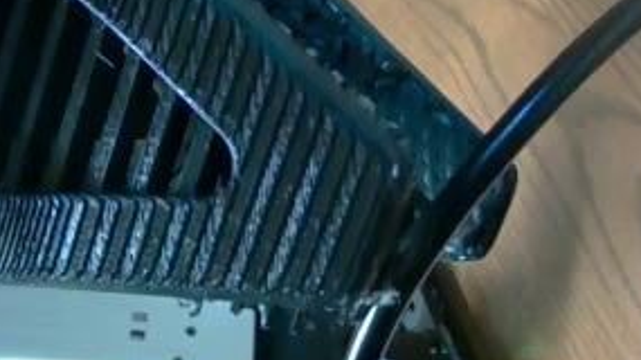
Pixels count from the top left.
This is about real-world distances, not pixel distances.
direct distance the spot at (583, 140)–the spot at (262, 257): 16.7 in
camera depth of the spot at (435, 66): 25.5 in
sensor-to-spot at (262, 257) distance: 2.7 in
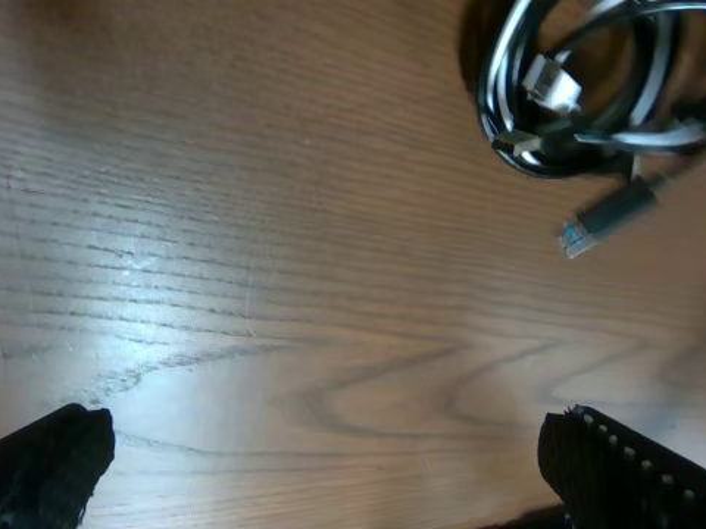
direct distance the spot at (524, 322)–the spot at (168, 351): 8.3 in
camera depth of the spot at (90, 90): 5.8 in
sensor-to-spot at (258, 155) distance: 7.1 in
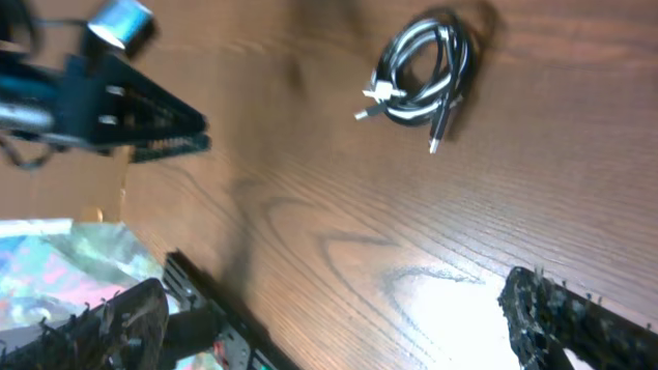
direct distance the spot at (399, 167)–the spot at (282, 31): 10.6 in
camera depth of the spot at (448, 150): 11.8 in
sensor-to-spot at (117, 65) distance: 8.9 in
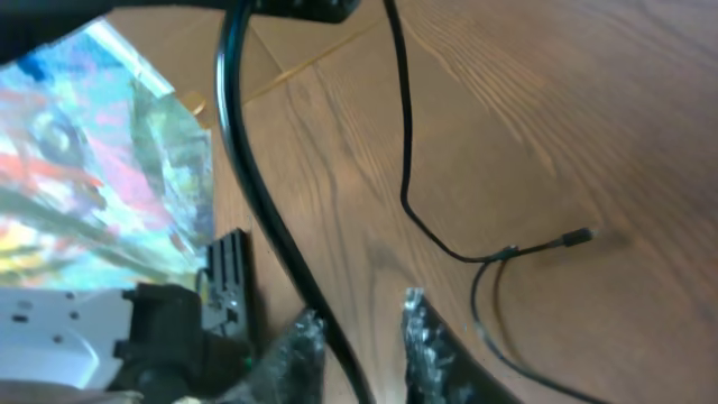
direct distance the spot at (475, 275)–the spot at (465, 327): 2.1 in
camera depth of the spot at (638, 286): 12.0 in
sensor-to-spot at (75, 81) distance: 26.1 in
